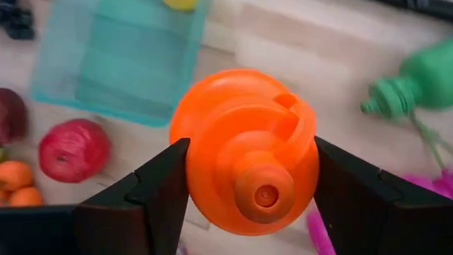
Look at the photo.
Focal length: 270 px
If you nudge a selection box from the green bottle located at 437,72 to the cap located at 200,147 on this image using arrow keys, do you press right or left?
left
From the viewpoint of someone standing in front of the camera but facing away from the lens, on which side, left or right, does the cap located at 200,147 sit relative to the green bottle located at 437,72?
left
